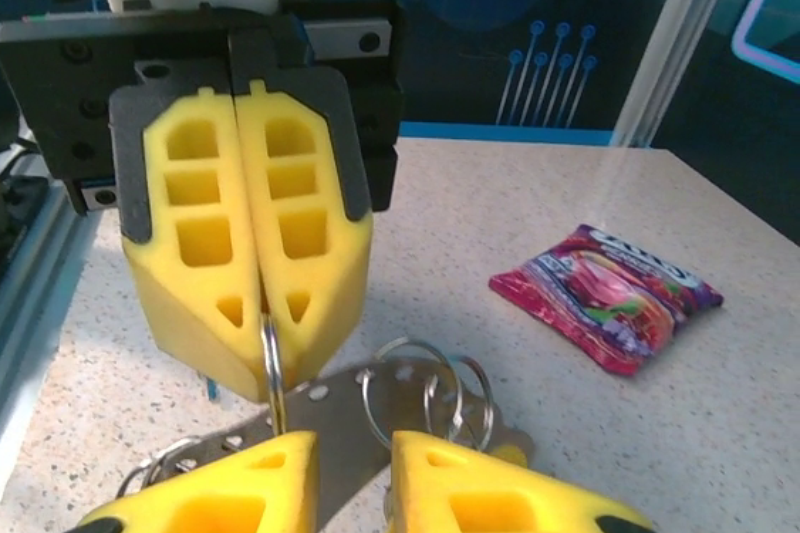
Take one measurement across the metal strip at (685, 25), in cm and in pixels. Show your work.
True span ≈ 5.7 cm
Opposite edges: (661, 14), (701, 33)
Apparent span = √((701 − 661)² + (33 − 14)²) = 44 px
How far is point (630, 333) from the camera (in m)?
0.399
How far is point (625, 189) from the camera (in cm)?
64.9
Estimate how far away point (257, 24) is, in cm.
13.5
